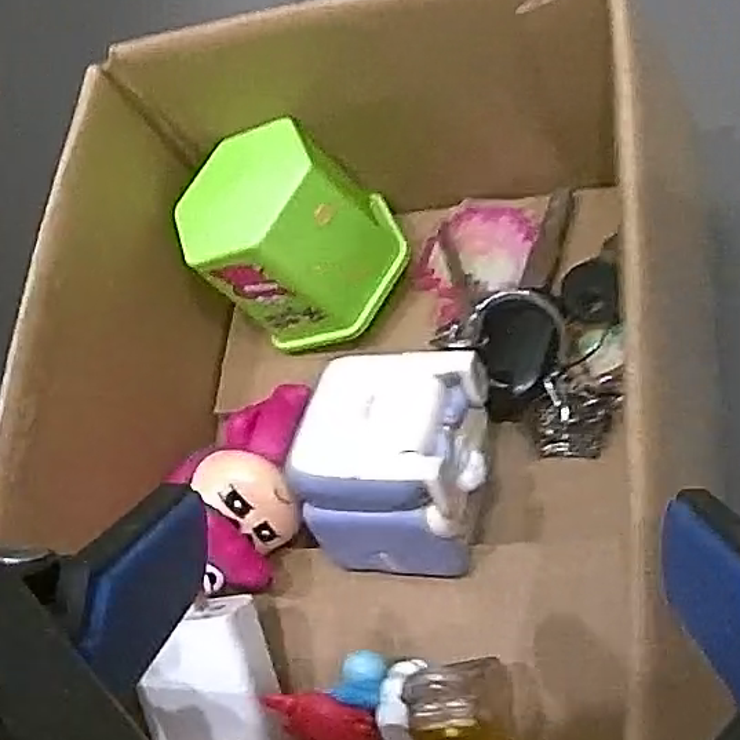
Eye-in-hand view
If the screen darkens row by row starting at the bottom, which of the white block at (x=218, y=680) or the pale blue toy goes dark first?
the white block
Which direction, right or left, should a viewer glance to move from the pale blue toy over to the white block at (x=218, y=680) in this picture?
left
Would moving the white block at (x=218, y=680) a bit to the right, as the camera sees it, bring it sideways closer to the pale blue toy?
yes
